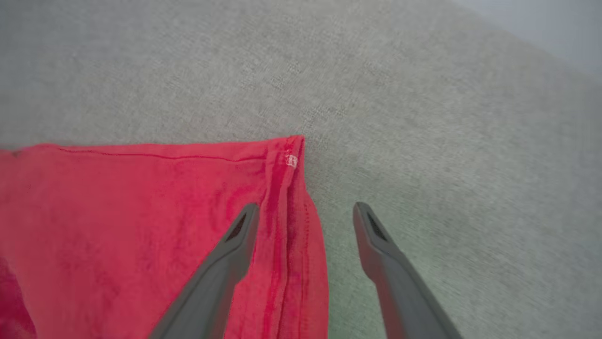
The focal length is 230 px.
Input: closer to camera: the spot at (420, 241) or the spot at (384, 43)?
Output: Between the spot at (384, 43) and the spot at (420, 241), the nearer to the camera turns out to be the spot at (420, 241).
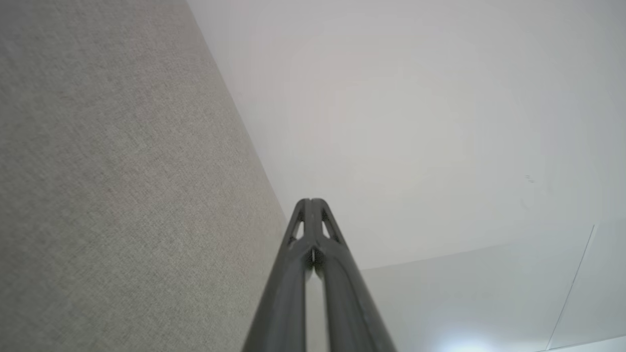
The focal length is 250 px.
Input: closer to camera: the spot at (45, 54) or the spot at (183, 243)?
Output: Between the spot at (183, 243) and the spot at (45, 54), the nearer to the camera turns out to be the spot at (45, 54).
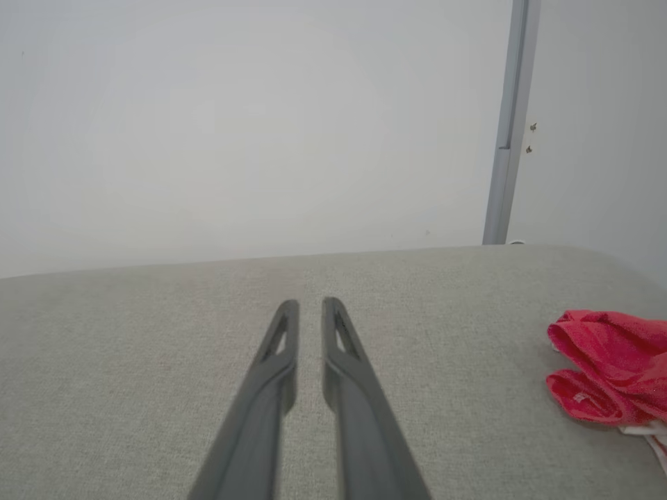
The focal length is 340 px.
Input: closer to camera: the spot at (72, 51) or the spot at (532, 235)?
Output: Between the spot at (532, 235) and the spot at (72, 51), the nearer to the camera turns out to be the spot at (72, 51).
